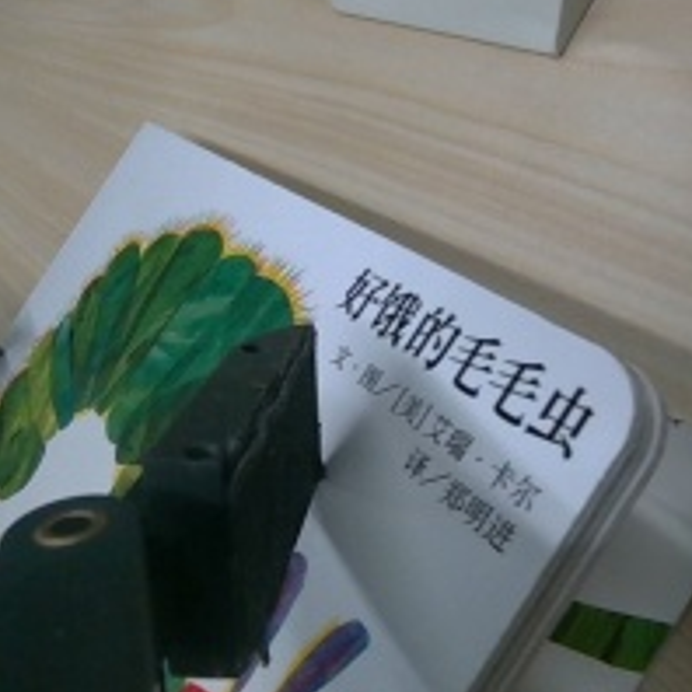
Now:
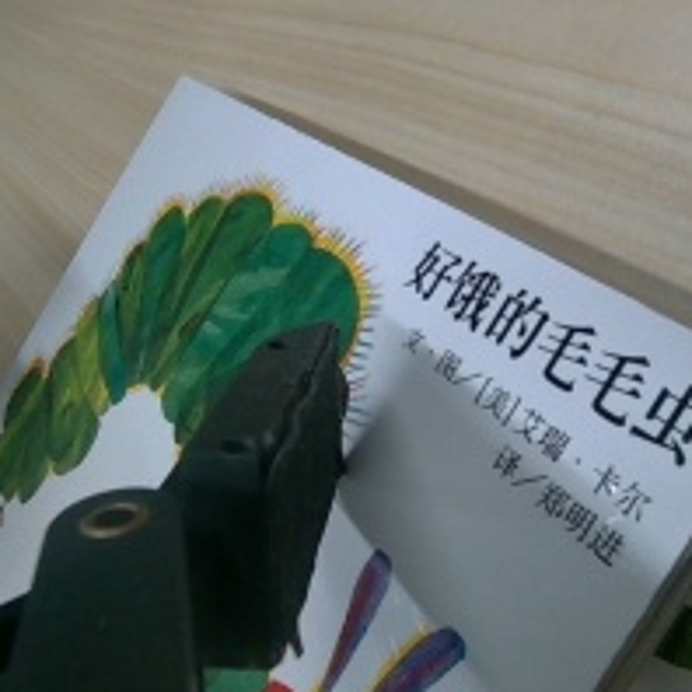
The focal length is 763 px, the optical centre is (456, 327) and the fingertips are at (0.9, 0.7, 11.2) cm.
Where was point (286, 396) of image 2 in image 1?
[255, 400]
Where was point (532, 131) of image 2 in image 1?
[479, 183]
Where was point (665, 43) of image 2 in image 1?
[596, 111]
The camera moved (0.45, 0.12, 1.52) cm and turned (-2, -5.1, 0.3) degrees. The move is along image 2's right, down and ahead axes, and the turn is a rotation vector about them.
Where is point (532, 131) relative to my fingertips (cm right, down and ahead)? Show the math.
Same point in image 1: (479, 183)
Lens distortion: small
With the camera's turn undone = (479, 183) rotated by (2, 5.1, -0.3) degrees = (547, 154)
Parallax in y = 154 - 131 = 23 px
Pixels from centre = 154 - 327 = -173 px
Depth = (focal length * move down - pixels from centre * move ahead) / parallax = (763 * 0.12 - (-173) * 1.52) / 23 = (91.56 - (-262.96)) / 23 = 354.52 / 23 = 15.4 cm
Right of the camera = (x - centre x) * depth / focal length = (532 - 456) * 15.4 / 763 = 1.5 cm
Down from the camera = (y - centre y) * depth / focal length = (131 - 327) * 15.4 / 763 = -4.0 cm
Offset = (right, down, depth) - fingertips = (1.5, -4.0, 15.4) - (0.9, 0.7, 11.2) = (0.6, -4.7, 4.2) cm
Between the fingers? no
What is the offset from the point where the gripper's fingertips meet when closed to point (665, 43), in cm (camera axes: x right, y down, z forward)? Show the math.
Same point in image 1: (596, 111)
Lens distortion: small
With the camera's turn undone = (596, 111) rotated by (2, 5.1, -0.3) degrees = (668, 76)
Parallax in y = 76 - 43 = 33 px
Pixels from centre = 76 - 327 = -251 px
Depth = (focal length * move down - pixels from centre * move ahead) / parallax = (763 * 0.12 - (-251) * 1.52) / 33 = (91.56 - (-381.52)) / 33 = 473.08 / 33 = 14.3 cm
Right of the camera = (x - centre x) * depth / focal length = (665 - 456) * 14.3 / 763 = 3.9 cm
Down from the camera = (y - centre y) * depth / focal length = (43 - 327) * 14.3 / 763 = -5.3 cm
Offset = (right, down, depth) - fingertips = (3.9, -5.3, 14.3) - (0.9, 0.7, 11.2) = (3.0, -6.0, 3.1) cm
Between the fingers? no
